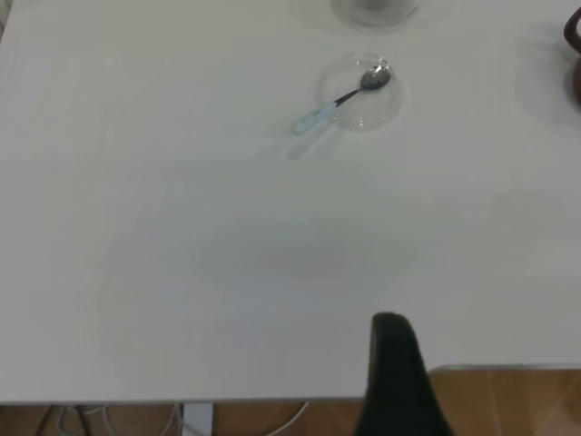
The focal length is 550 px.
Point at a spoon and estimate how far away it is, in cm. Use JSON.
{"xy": [376, 77], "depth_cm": 57.8}
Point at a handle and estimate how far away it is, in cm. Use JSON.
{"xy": [310, 122], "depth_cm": 55.7}
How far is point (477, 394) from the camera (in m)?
1.296
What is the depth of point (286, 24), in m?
0.613
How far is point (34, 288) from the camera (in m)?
0.486
